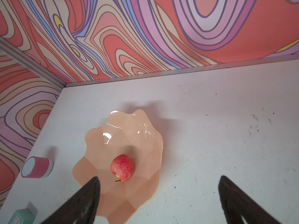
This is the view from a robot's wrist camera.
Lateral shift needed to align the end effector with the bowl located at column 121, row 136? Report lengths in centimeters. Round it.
Roughly 11 centimeters left.
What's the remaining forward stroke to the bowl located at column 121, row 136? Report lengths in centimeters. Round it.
Approximately 25 centimeters.
